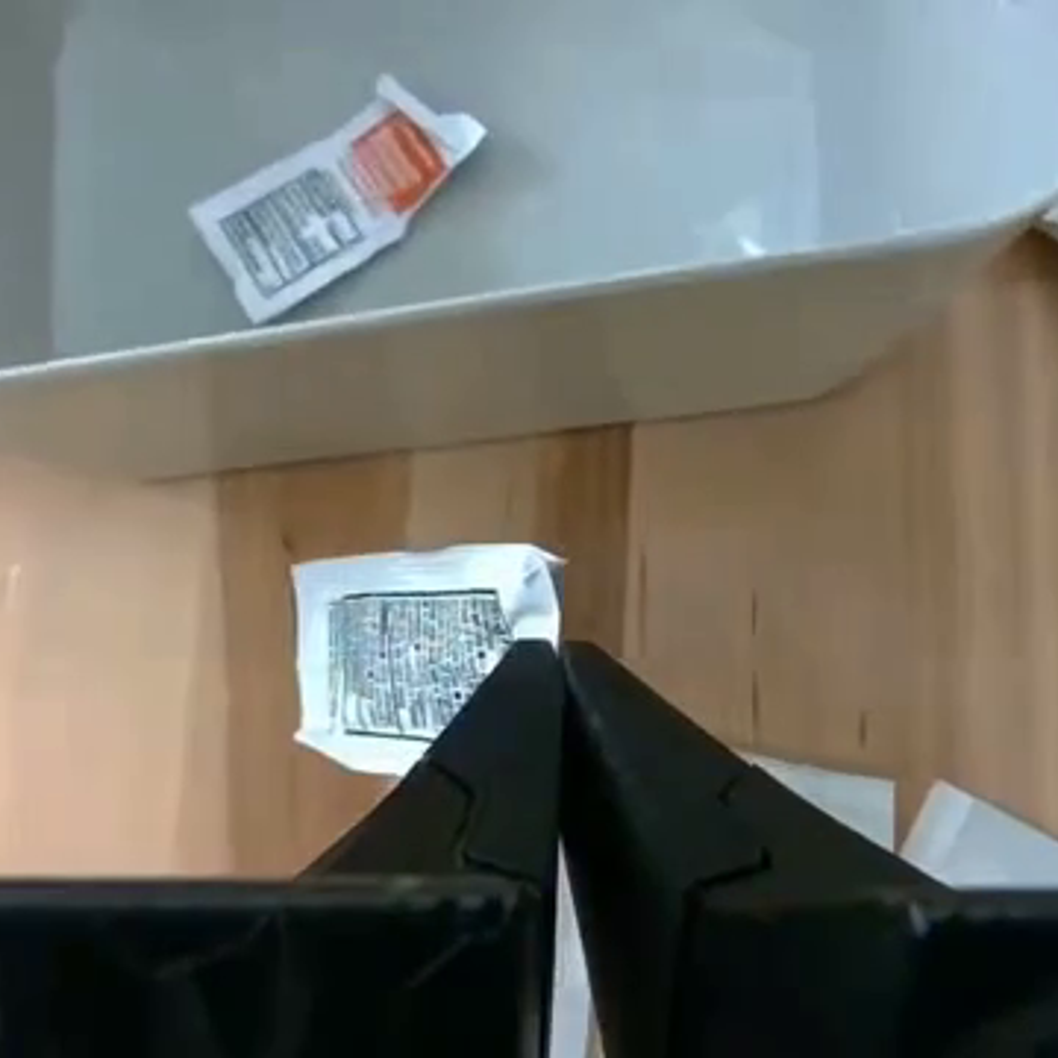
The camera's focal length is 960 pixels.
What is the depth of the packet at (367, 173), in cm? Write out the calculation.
Physical size: about 5.7 cm
Opposite edges: (227, 270), (452, 115)
Apparent size = sqrt((452 - 227)^2 + (270 - 115)^2) = 273 px
Distance = focal length * physical size / apparent size = 960 * 5.7 / 273 = 20.0 cm
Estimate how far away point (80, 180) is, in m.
0.219
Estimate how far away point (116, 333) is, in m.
0.207
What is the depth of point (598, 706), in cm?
8.7
